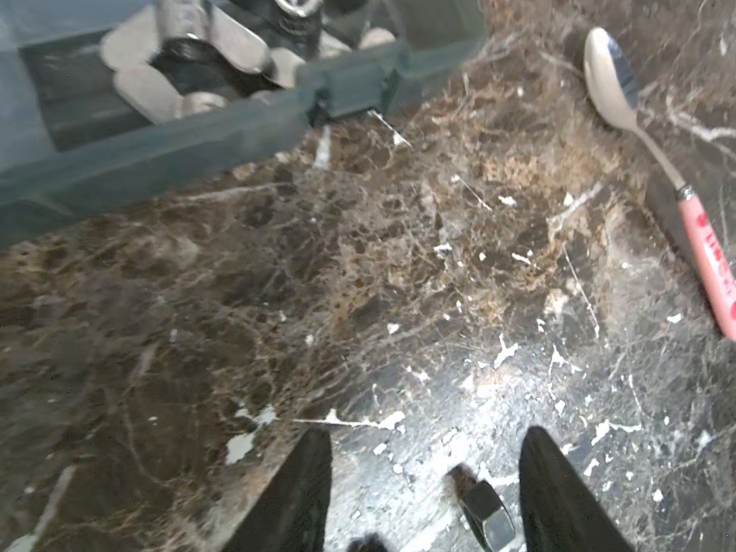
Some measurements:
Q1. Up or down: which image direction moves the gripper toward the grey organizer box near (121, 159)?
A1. up

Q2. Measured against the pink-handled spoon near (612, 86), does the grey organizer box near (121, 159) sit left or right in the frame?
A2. left

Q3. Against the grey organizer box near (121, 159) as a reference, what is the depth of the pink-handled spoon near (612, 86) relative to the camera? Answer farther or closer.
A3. farther

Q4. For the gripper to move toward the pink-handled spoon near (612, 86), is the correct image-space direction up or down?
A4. up

